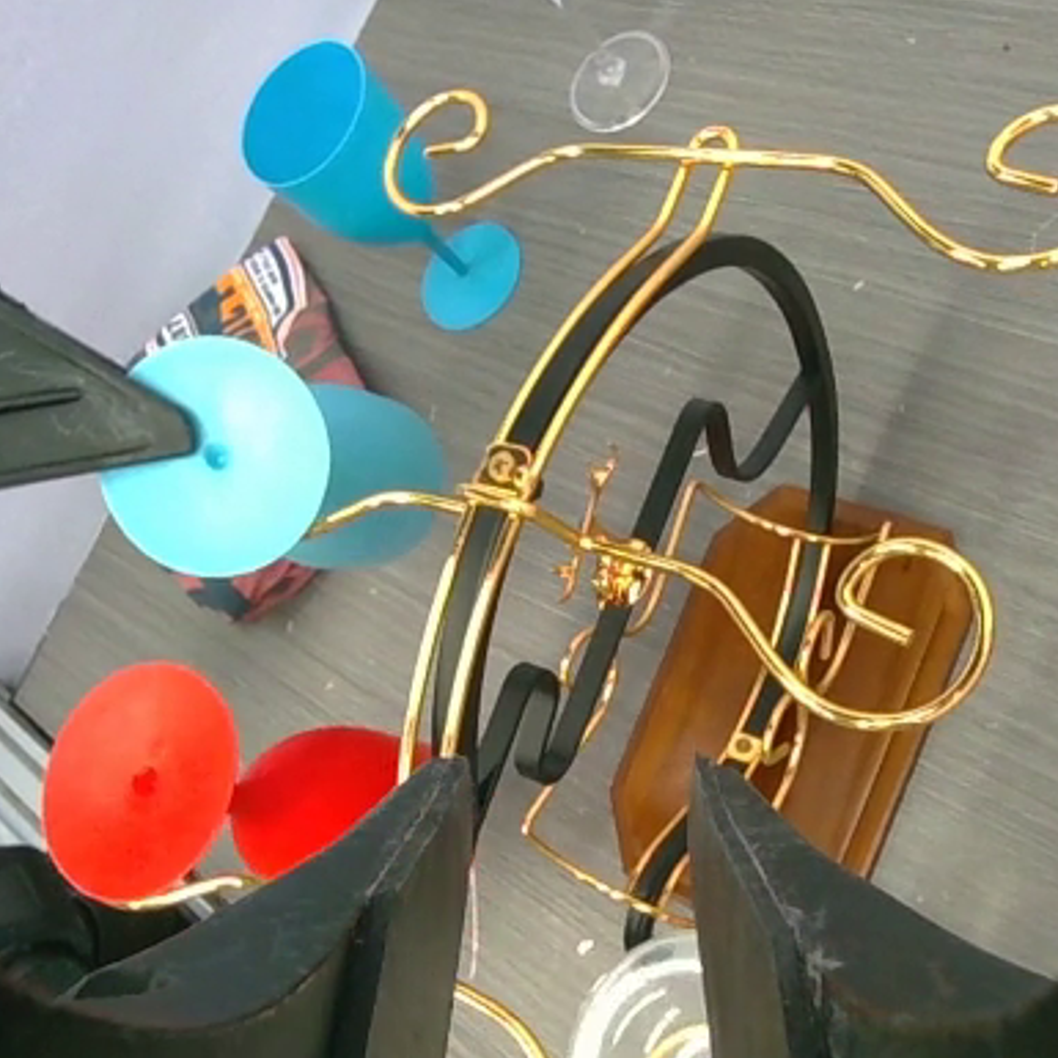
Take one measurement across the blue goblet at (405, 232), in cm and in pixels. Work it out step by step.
Physical size ≈ 18.0 cm
Edges: (272, 73), (480, 322)
Apparent size = √((480 − 272)² + (322 − 73)²) = 324 px
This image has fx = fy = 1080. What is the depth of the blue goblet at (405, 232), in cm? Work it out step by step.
Depth = focal length × physical size ÷ apparent size = 1080 × 18.0 ÷ 324 = 60.0 cm
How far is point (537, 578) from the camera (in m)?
0.624
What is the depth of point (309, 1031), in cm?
6.6
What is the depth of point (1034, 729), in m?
0.483
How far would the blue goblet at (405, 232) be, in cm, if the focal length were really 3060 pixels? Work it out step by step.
Depth = focal length × physical size ÷ apparent size = 3060 × 18.0 ÷ 324 = 170.0 cm
